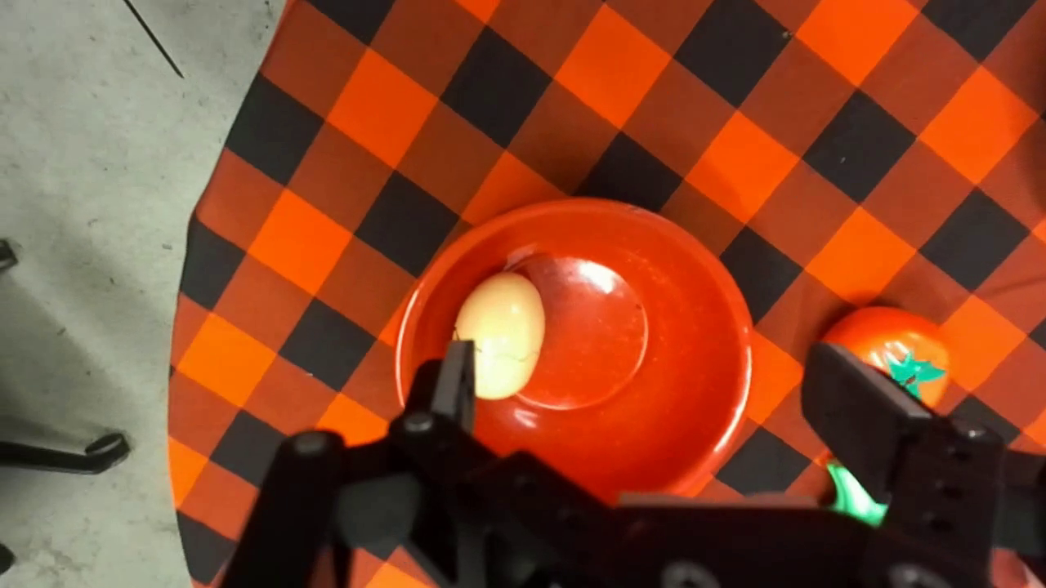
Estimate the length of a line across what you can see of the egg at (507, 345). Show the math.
Physical span ≈ 5.6 cm
Opposite edges: (482, 282), (524, 385)
Apparent span = √((524 - 482)² + (385 - 282)²) = 111 px
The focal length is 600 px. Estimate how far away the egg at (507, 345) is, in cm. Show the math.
Depth = focal length · physical span / apparent span = 600 · 5.6 / 111 = 30.3 cm
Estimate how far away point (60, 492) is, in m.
1.274
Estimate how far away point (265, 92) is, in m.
0.298
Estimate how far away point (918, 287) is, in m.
0.314
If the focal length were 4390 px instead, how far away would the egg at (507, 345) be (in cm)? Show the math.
Depth = focal length · physical span / apparent span = 4390 · 5.6 / 111 = 221.5 cm
